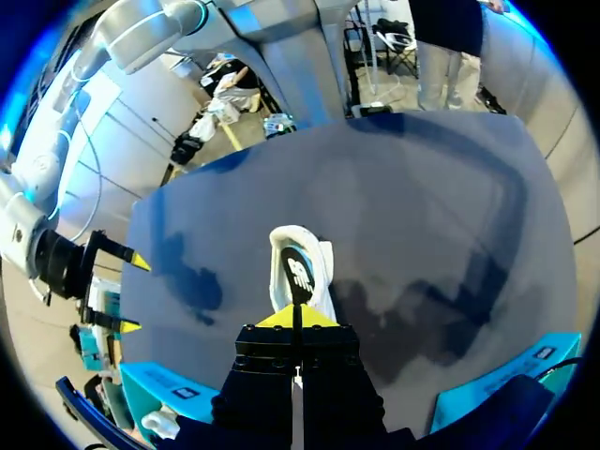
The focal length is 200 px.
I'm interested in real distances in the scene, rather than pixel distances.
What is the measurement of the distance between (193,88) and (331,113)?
2.57 meters

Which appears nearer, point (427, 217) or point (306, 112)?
point (427, 217)

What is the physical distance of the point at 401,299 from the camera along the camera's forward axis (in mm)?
288

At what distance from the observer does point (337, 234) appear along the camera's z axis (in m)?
0.36

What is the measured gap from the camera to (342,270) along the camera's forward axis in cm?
33.9

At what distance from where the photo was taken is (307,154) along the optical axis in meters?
0.45

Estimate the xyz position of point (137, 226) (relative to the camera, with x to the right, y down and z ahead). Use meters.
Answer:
(-0.686, -0.013, 0.640)

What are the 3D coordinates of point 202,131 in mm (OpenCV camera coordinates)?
(-1119, -1148, 1931)

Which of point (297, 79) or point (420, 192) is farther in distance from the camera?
point (297, 79)

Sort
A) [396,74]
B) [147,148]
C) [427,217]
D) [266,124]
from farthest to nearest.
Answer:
[147,148] > [396,74] > [266,124] > [427,217]

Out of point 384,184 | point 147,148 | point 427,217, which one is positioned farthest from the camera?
point 147,148

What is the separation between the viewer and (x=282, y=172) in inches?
17.87

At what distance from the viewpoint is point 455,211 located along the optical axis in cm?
29.7

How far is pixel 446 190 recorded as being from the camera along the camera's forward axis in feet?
1.03

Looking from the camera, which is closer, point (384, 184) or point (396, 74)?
point (384, 184)

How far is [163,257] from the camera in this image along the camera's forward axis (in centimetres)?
51.1

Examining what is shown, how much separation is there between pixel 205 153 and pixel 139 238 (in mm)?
1642

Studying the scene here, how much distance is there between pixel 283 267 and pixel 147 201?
74.0 cm

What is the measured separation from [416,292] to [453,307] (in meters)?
0.08

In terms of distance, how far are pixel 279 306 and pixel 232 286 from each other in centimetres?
17.7

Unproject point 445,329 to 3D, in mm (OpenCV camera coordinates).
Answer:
(256, 173, 240)

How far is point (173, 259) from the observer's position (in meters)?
0.49

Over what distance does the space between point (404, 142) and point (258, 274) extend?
1.423 ft
